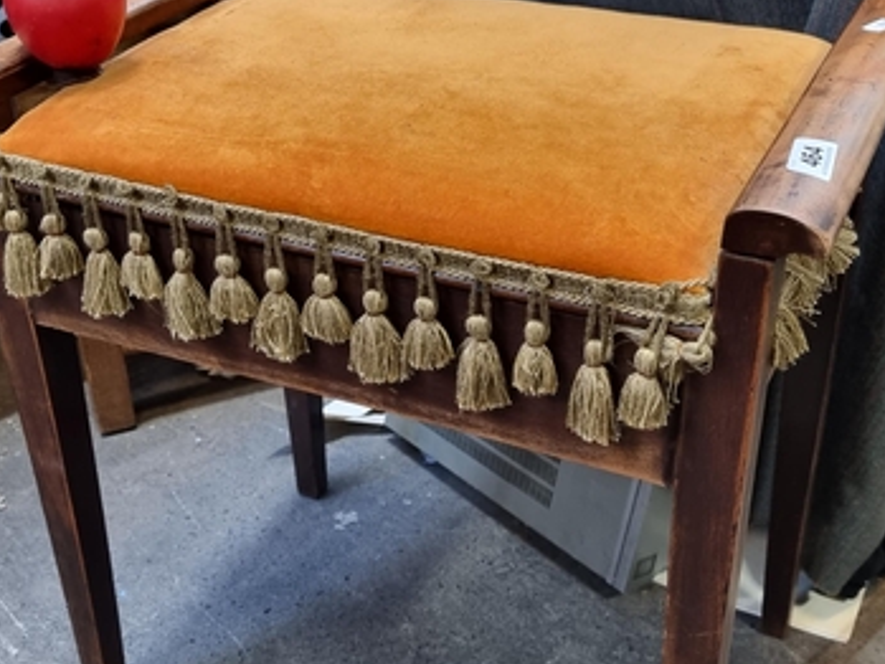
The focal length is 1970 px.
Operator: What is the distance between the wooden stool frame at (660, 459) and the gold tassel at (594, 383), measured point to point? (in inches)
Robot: 2.4 inches.
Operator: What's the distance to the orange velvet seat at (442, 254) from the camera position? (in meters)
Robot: 1.004 meters.
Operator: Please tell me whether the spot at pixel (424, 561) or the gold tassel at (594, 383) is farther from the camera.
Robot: The spot at pixel (424, 561).
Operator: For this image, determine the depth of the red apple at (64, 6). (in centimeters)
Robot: 111.2 centimeters.
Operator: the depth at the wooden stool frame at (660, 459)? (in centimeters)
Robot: 101.6 centimeters.
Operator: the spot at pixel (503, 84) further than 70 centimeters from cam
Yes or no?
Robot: Yes.
